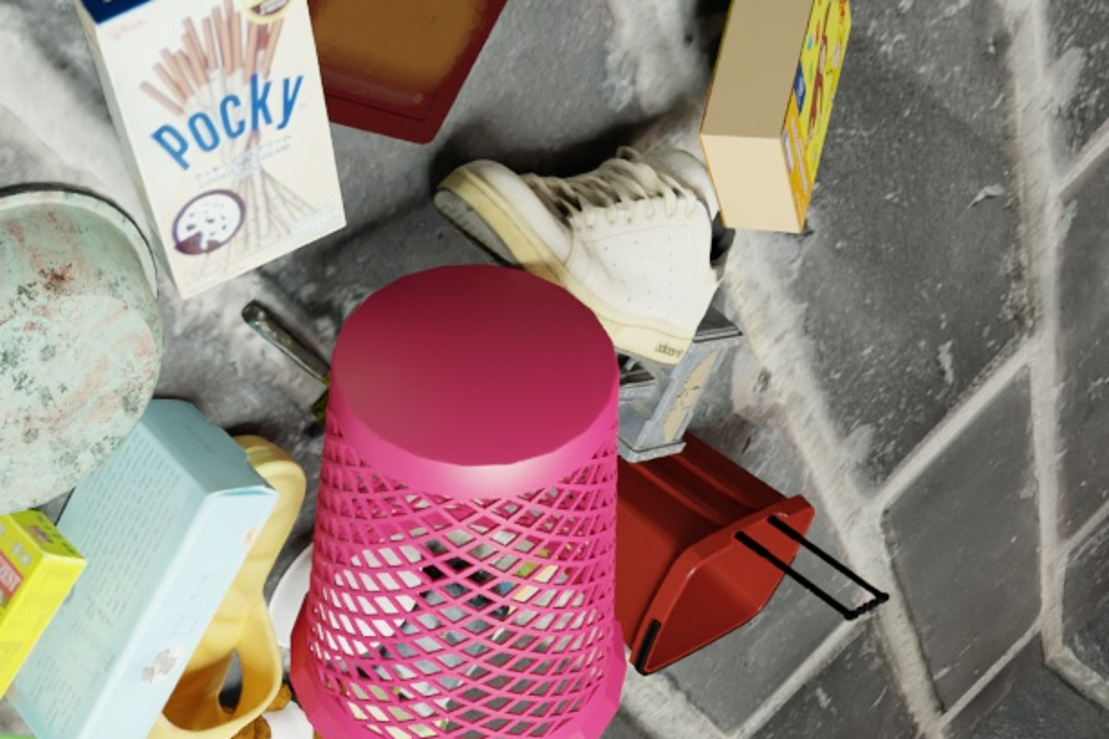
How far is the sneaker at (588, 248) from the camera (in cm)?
85.3
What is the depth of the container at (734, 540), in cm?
112.9
